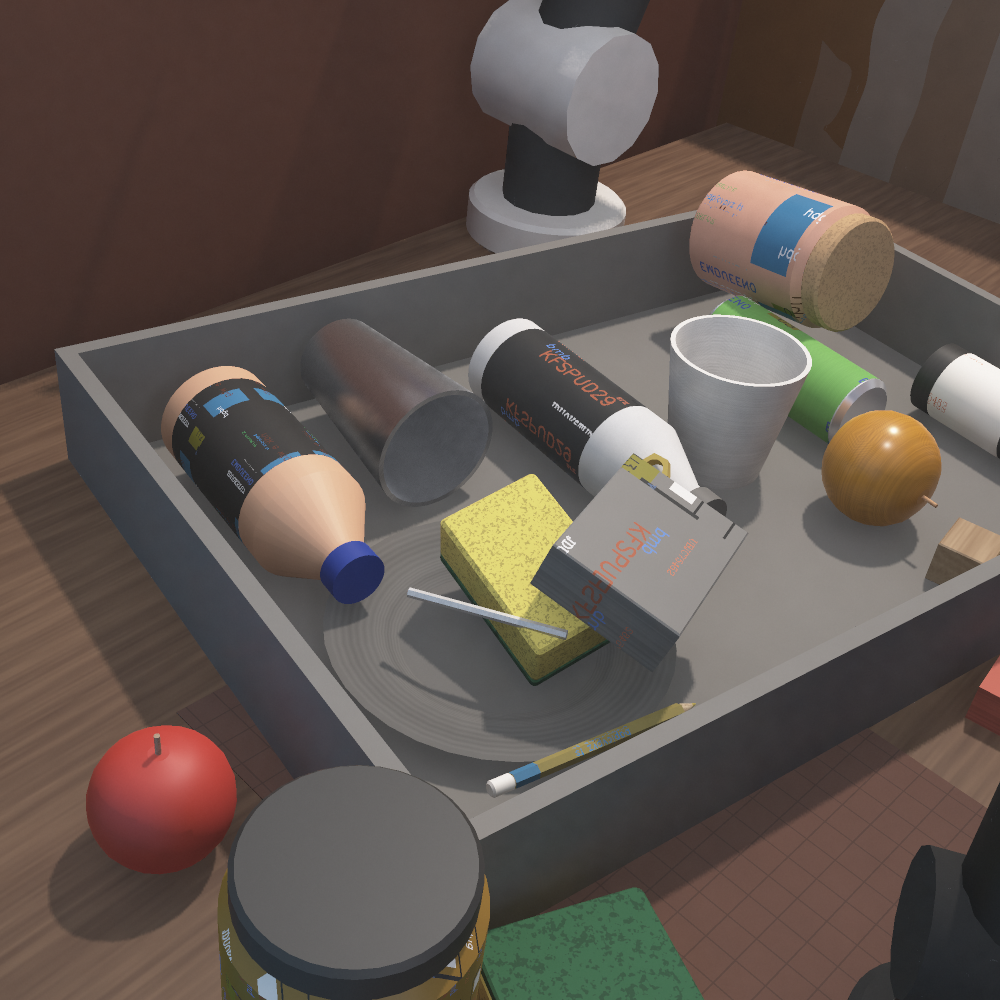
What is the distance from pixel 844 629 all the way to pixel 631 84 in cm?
48.6

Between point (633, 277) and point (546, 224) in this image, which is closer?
point (633, 277)

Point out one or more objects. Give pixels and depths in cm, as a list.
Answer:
- bottle (573, 409): 73.6 cm
- cup (382, 398): 69.9 cm

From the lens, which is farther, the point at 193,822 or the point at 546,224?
the point at 546,224

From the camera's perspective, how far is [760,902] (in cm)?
53.5

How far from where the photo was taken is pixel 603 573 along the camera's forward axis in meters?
0.565

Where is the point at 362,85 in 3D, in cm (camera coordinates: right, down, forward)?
(-10.5, -31.6, 94.4)

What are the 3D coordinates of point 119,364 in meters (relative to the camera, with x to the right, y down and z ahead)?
(-0.219, -0.078, 0.714)

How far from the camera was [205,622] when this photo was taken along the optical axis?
1.988 ft

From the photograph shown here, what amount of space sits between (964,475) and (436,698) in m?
0.419

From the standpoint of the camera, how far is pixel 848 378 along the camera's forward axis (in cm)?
80.4

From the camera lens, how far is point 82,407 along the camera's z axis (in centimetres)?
68.1

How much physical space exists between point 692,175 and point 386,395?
0.625 m

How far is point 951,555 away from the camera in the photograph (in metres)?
0.709

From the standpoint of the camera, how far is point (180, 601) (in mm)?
631

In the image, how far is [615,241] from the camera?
0.901 m

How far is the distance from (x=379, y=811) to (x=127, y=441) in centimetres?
30.4
